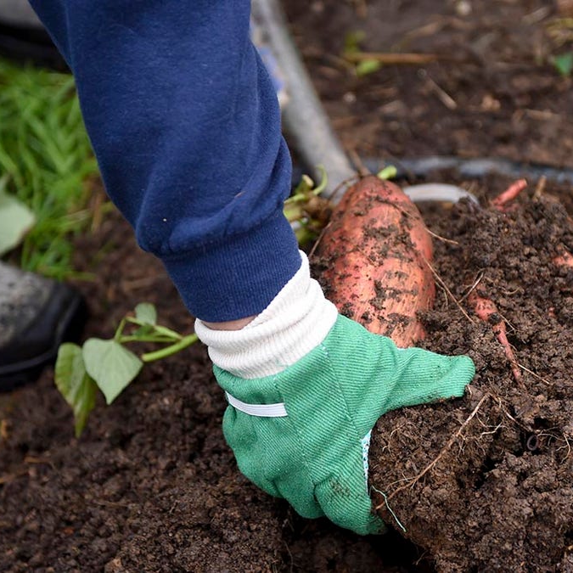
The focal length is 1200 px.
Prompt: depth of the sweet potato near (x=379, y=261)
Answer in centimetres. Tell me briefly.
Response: The sweet potato near (x=379, y=261) has a depth from the camera of 87.1 cm.

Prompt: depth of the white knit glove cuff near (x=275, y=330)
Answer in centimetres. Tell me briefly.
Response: The white knit glove cuff near (x=275, y=330) has a depth from the camera of 76.6 cm.

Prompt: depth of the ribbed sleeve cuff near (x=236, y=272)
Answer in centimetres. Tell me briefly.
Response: The ribbed sleeve cuff near (x=236, y=272) has a depth from the camera of 74.8 cm.

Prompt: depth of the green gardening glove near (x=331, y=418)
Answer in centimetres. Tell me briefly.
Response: The green gardening glove near (x=331, y=418) has a depth from the camera of 79.4 cm.

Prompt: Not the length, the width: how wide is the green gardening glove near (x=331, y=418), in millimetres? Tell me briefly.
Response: The green gardening glove near (x=331, y=418) is approximately 125 mm in width.

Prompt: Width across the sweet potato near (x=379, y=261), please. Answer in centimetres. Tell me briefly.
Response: A grasp on the sweet potato near (x=379, y=261) requires a jaw opening of about 8.2 cm.

